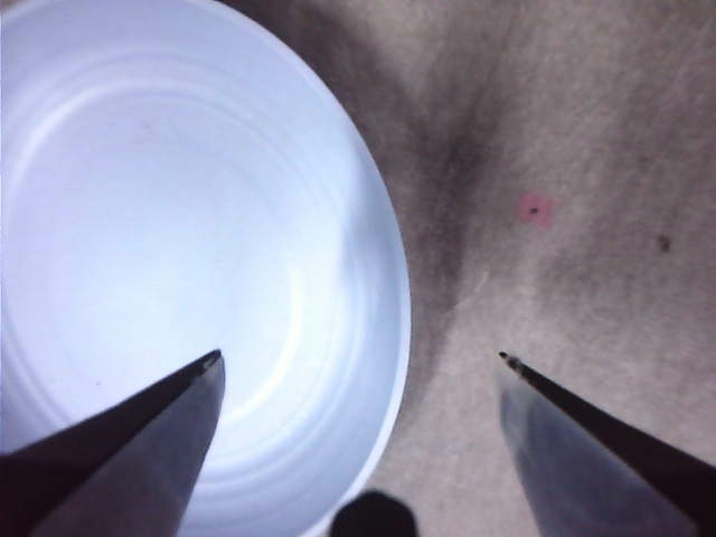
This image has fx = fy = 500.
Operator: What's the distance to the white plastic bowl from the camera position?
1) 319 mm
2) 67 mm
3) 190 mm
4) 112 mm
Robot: 3)
